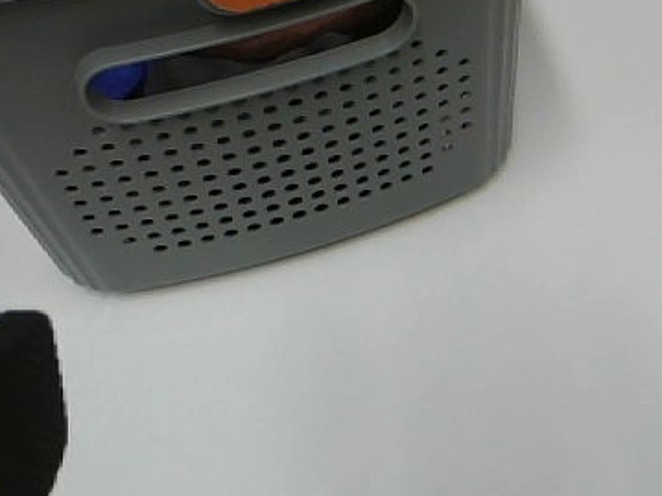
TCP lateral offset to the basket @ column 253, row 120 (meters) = left: 0.059
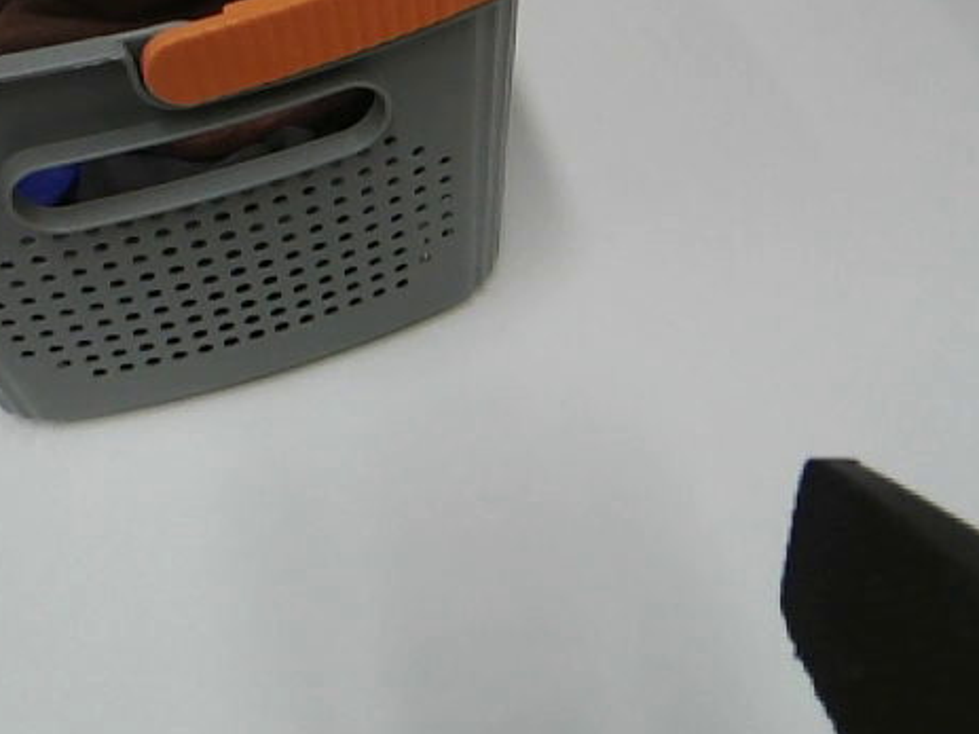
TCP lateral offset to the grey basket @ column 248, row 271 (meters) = left: 0.040
